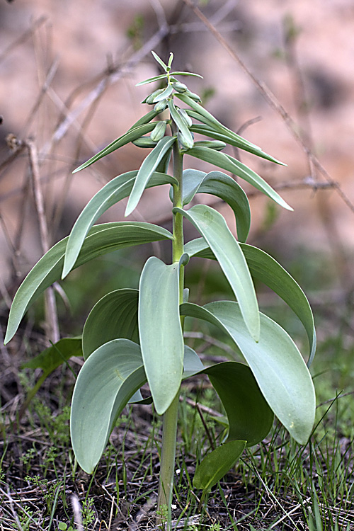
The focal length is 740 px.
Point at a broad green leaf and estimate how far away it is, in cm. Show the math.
Position in the image: (88, 251)
Edge pixels: (10, 308), (149, 223)
Size in pixels = √((149 − 10)² + (308 − 223)²) = 163 px
Real size ≈ 10.6 cm
Distance from the camera = focal length × real size ÷ size in pixels = 740 × 10.6 ÷ 163 = 48.1 cm
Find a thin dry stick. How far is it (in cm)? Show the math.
Position in the image: (44, 238)
Edge pixels: (31, 140), (55, 341)
Size in pixels = √((55 − 31)² + (341 − 140)²) = 202 px
Real size ≈ 18.5 cm
Distance from the camera = focal length × real size ÷ size in pixels = 740 × 18.5 ÷ 202 = 67.8 cm
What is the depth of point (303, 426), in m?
0.43
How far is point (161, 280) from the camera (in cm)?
46.3
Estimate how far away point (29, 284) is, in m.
0.48
